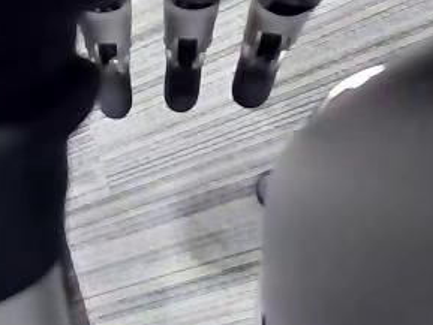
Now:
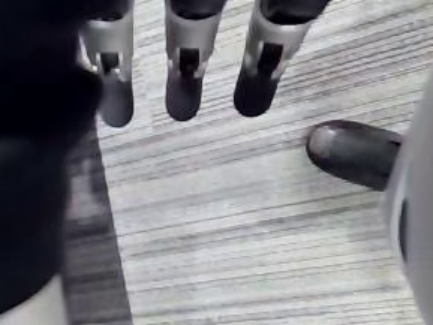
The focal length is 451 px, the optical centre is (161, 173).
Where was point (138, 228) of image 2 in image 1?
[103, 289]
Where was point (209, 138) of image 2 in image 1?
[165, 193]
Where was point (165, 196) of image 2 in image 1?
[128, 254]
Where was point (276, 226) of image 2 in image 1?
[238, 274]
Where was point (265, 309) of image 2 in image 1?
out of view
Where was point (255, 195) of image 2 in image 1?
[215, 244]
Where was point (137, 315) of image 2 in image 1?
out of view
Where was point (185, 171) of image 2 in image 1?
[145, 227]
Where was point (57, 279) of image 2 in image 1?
on the gripper
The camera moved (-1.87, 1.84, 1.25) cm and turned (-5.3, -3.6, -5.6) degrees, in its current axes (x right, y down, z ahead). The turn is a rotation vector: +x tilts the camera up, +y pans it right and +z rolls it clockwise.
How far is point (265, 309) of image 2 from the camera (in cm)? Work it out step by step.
In image 1: out of view, so can't triangulate
Depth ≈ 57.3 cm
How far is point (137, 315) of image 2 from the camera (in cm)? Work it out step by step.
In image 1: out of view, so can't triangulate
Depth ≈ 63.9 cm
